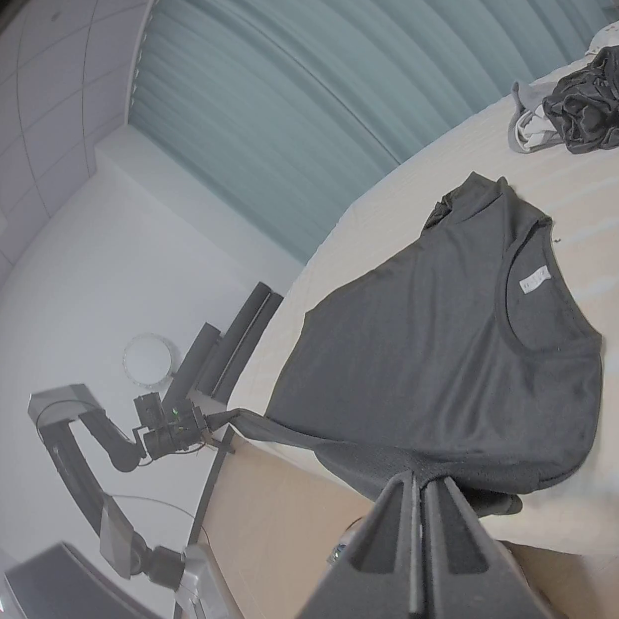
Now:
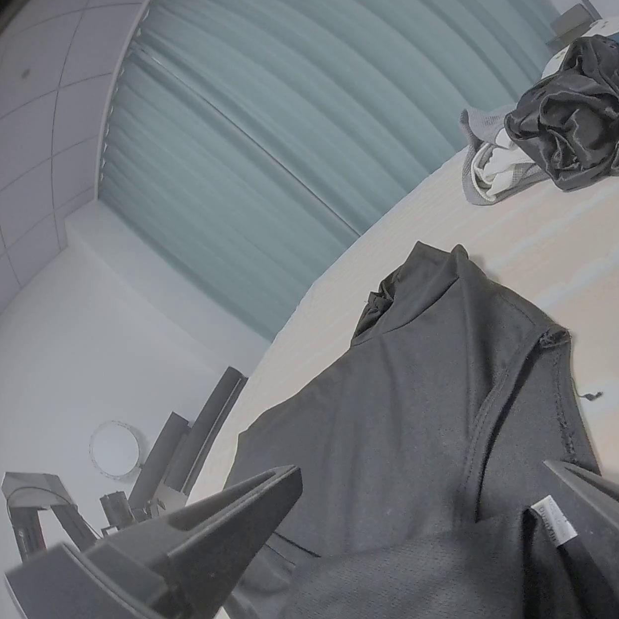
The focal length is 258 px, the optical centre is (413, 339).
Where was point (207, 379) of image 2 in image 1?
[238, 293]
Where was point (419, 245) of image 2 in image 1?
[473, 174]
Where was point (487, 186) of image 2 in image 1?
[525, 141]
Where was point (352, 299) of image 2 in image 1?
[411, 209]
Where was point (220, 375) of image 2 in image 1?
[251, 290]
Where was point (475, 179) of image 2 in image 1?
[517, 133]
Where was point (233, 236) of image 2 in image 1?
[271, 156]
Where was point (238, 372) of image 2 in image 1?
[268, 287]
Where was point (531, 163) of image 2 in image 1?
[555, 131]
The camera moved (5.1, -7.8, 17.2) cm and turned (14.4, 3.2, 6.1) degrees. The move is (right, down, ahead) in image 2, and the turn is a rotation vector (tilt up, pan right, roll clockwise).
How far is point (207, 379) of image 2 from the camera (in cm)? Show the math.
Same point in image 1: (238, 293)
Lens distortion: too large to triangulate
Depth by eye ≈ 194.0 cm
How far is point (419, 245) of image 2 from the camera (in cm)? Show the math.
Same point in image 1: (473, 174)
Lens distortion: too large to triangulate
Depth by eye ≈ 32.0 cm
